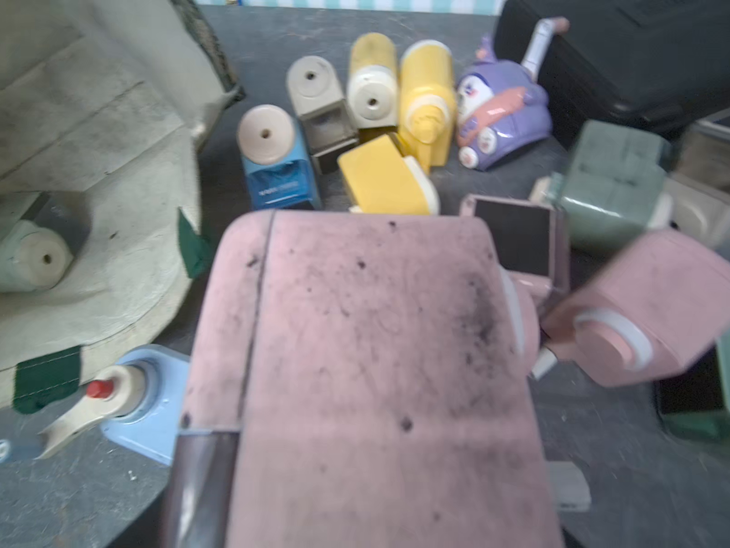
Question: what depth is the spot at (459, 350) at
A) 2.6 inches
B) 0.6 inches
C) 0.3 inches
D) 1.2 inches
Answer: A) 2.6 inches

Question: what depth is the spot at (332, 155) at
A) 8.0 inches
B) 11.4 inches
Answer: B) 11.4 inches

Question: what depth is the spot at (336, 334) at
A) 4.0 inches
B) 2.5 inches
C) 6.5 inches
Answer: B) 2.5 inches

Question: what depth is the spot at (705, 503) at
A) 16.5 inches
B) 7.6 inches
Answer: B) 7.6 inches

Question: what depth is the spot at (696, 252) at
A) 6.8 inches
B) 13.0 inches
Answer: A) 6.8 inches

